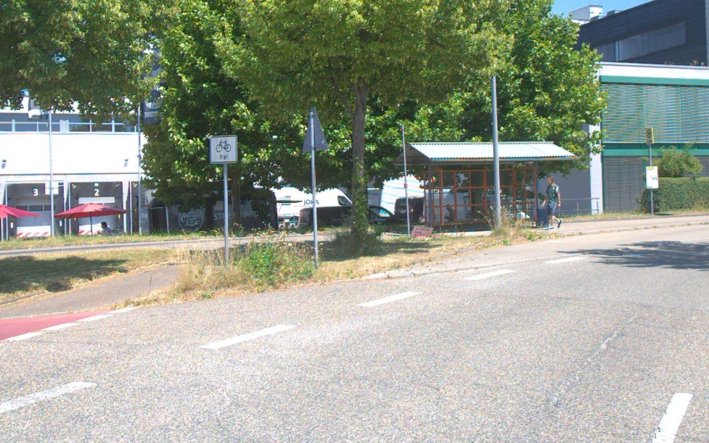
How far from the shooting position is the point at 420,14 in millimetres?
14349

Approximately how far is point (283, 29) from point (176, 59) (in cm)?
1002

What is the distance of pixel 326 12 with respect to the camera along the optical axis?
14.5 meters

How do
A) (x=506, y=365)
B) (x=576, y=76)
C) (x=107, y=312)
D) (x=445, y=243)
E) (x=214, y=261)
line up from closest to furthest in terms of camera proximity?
(x=506, y=365) → (x=107, y=312) → (x=214, y=261) → (x=445, y=243) → (x=576, y=76)

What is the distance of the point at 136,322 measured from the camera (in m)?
9.89

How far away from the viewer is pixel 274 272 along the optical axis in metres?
12.5

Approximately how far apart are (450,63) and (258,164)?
31.7 feet

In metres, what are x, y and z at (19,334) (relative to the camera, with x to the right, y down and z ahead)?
(-4.14, 1.33, 9.52)

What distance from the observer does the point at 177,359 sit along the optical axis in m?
7.38

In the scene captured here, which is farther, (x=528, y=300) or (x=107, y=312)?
(x=107, y=312)

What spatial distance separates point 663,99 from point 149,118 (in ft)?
85.1

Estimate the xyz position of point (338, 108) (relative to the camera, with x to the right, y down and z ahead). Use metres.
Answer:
(-0.40, -2.65, 19.02)

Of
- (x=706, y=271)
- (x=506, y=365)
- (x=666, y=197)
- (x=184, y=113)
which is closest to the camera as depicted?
(x=506, y=365)

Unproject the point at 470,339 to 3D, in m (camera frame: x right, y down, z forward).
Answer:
(1.16, 1.14, 7.99)

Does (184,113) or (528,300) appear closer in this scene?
(528,300)

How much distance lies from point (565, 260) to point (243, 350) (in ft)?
30.8

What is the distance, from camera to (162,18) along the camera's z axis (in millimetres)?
14563

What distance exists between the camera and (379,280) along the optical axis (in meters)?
12.7

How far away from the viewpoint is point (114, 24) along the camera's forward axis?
12737 millimetres

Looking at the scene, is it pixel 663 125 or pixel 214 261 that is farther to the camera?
pixel 663 125

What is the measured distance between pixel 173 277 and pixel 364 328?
7195 millimetres

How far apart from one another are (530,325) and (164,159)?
21356 mm

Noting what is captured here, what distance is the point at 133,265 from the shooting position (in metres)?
16.9
